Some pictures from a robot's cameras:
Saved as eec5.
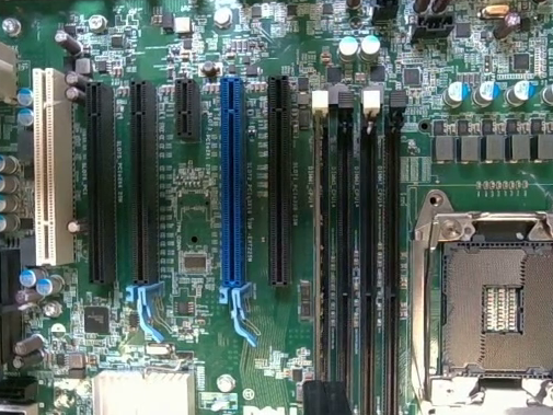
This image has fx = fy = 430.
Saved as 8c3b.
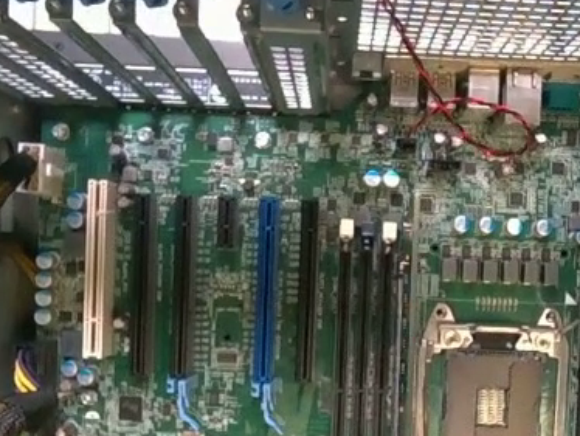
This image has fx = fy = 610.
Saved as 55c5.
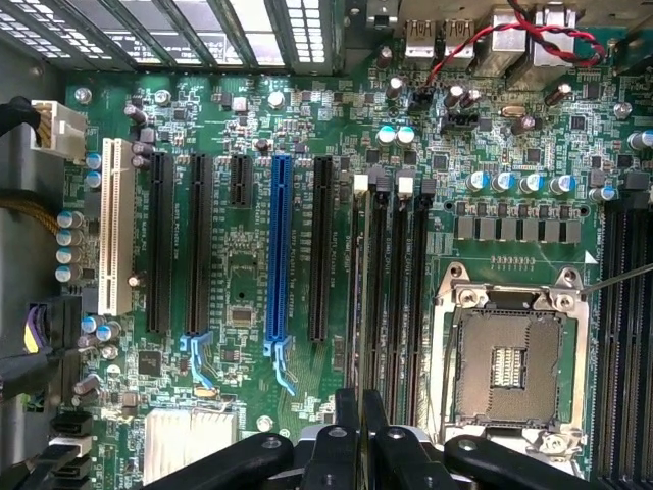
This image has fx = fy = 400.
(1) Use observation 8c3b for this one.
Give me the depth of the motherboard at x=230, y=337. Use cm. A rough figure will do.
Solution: approximately 31 centimetres
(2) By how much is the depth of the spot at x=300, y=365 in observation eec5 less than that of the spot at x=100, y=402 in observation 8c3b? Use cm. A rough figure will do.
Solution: 12 centimetres
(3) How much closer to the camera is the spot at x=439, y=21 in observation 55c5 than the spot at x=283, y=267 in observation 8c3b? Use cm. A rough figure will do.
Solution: 13 centimetres
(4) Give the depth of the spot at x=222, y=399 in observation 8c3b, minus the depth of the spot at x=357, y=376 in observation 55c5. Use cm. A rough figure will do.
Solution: 10 centimetres
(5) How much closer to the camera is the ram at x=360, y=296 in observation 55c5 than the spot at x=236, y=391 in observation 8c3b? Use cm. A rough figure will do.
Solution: 11 centimetres
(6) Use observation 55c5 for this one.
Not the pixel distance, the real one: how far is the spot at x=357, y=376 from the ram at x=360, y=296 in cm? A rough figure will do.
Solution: approximately 4 centimetres
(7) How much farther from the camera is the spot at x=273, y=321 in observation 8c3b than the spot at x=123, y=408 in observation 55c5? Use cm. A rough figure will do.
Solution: 10 centimetres
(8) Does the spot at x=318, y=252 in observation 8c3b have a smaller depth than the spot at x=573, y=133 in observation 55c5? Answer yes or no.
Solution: no
